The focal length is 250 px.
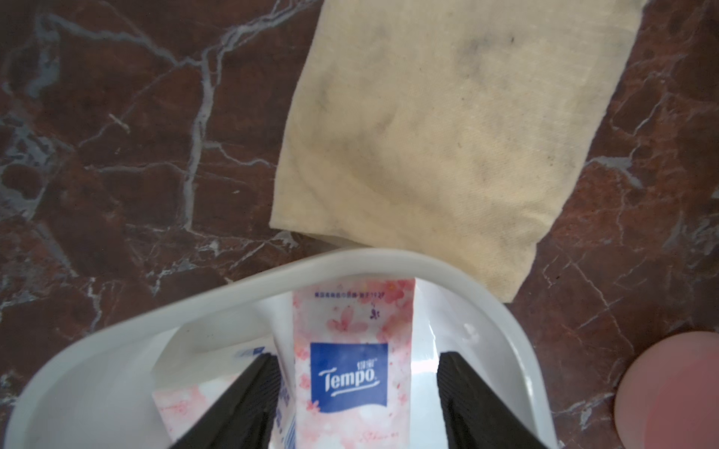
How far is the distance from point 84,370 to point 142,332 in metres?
0.03

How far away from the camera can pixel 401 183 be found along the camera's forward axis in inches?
4.80

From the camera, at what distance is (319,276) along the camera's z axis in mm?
68

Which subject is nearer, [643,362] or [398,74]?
[398,74]

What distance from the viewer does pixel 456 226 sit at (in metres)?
0.12

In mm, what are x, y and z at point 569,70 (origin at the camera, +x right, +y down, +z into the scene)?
(96, -65, 115)

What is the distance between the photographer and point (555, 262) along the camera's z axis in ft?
0.45

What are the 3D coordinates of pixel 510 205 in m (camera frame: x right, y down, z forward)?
(0.075, -0.008, 0.123)

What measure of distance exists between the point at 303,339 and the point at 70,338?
14.1 centimetres

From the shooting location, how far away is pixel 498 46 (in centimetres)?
11.4

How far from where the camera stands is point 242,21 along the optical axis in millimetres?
119

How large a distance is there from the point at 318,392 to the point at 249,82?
0.451ft

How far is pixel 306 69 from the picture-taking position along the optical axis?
0.12m

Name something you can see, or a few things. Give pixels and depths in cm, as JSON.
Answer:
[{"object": "wall-leaning pink pack", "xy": [352, 318], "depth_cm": 10.4}]

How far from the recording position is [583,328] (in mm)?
141

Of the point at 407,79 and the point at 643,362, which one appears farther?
the point at 643,362

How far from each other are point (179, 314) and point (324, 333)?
0.176 ft
